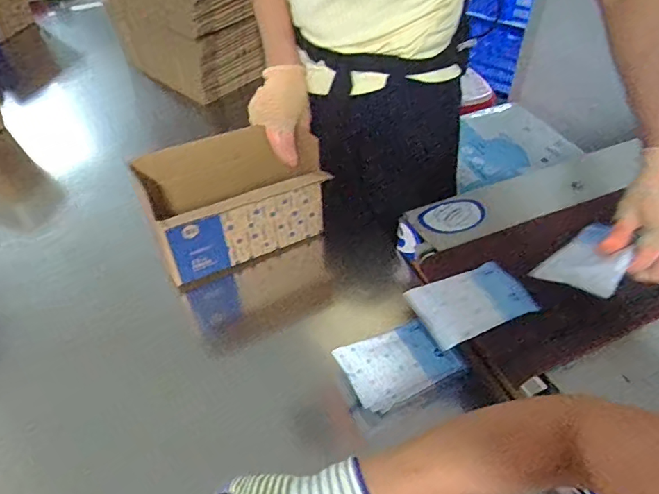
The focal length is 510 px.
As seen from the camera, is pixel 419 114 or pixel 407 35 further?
pixel 419 114

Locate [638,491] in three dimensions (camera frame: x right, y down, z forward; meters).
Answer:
(0.200, 0.158, 0.327)

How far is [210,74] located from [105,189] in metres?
0.359

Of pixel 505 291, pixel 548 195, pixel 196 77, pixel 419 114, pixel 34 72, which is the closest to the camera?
pixel 505 291

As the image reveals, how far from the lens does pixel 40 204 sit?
1.165m

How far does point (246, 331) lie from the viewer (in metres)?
0.923

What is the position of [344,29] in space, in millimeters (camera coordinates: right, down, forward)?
(19, -285, 662)

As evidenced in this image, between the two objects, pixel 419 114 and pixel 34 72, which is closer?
pixel 419 114

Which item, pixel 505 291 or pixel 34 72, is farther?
pixel 34 72

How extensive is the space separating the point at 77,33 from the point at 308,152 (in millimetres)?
1617

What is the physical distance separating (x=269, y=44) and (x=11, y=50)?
1056mm

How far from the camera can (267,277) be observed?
32.55 inches

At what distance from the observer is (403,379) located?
0.588 m

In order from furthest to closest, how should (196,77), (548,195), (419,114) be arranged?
1. (196,77)
2. (548,195)
3. (419,114)

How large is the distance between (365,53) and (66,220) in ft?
2.832

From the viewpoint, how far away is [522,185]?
90.5 centimetres

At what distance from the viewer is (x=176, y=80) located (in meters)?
1.161

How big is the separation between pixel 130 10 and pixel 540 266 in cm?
101.3

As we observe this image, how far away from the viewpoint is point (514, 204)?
95.0 centimetres

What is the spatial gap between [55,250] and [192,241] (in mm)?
704

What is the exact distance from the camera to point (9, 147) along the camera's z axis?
105.9cm

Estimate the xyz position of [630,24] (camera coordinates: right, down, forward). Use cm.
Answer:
(33.6, -24.9, 56.6)

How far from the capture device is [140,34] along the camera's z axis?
114.0 cm
